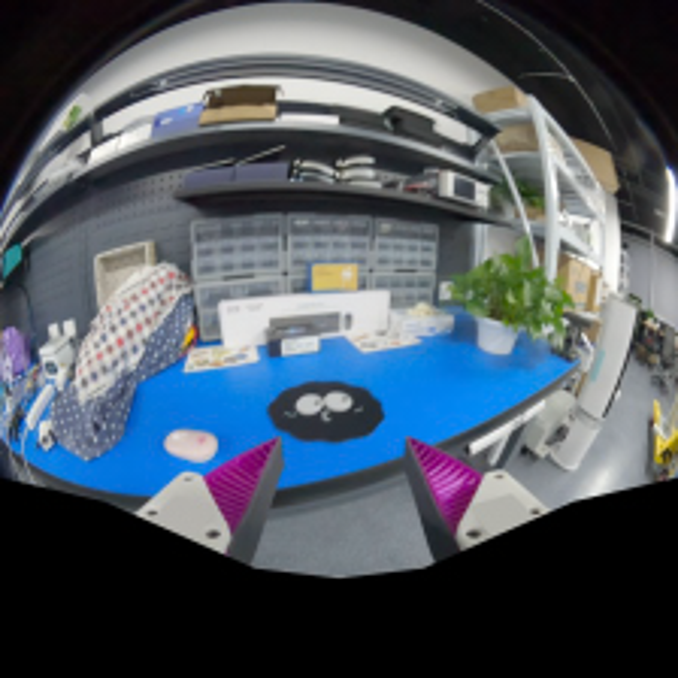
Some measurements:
**Next: the spot at column 458, row 143 or the blue counter near column 304, row 425, which is closer to the camera?**
the blue counter near column 304, row 425

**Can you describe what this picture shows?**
A gripper with two purple-lined fingers faces a blue tabletop holding a black mat with a cartoon face, a potted plant, draped cloth and boxes, with shelves and clear drawers behind.

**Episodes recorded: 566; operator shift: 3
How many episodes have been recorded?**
566 episodes

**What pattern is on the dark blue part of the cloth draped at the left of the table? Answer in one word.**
Dots

**Which lies at a shorter distance from the camera: the green plant near column 510, row 295 or the white box near column 322, row 313?**
the green plant

